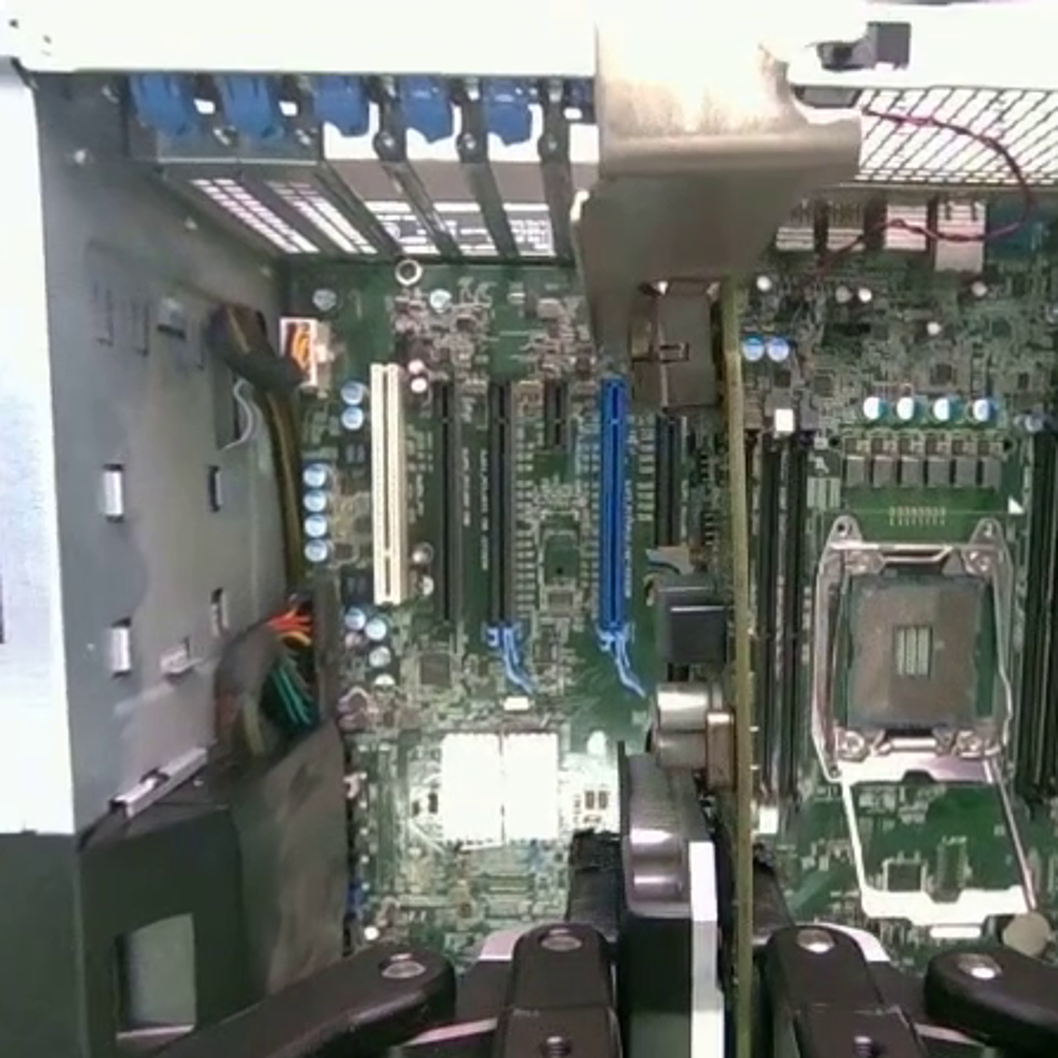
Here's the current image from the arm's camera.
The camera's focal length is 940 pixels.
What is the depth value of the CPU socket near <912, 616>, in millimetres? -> 358
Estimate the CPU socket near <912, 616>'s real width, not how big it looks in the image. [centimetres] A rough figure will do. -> 7
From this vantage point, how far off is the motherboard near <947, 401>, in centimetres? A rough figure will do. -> 34
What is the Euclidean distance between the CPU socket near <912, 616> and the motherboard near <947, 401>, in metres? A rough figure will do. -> 0.08
